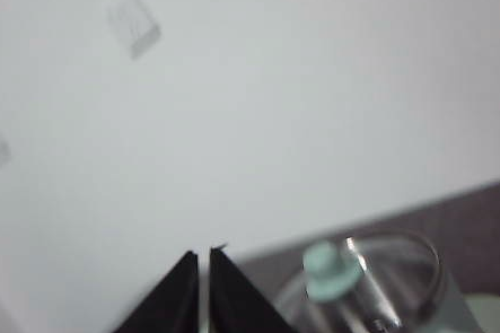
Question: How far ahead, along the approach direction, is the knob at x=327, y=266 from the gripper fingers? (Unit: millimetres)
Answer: 230mm

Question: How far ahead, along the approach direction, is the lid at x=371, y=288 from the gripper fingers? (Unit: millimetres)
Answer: 252mm

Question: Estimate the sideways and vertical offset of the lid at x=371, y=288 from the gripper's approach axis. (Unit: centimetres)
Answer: Right: 14.3cm, then down: 19.5cm

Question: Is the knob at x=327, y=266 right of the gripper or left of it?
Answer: Right

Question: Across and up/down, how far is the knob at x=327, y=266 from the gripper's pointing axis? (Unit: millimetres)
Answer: Right: 98mm, then down: 159mm

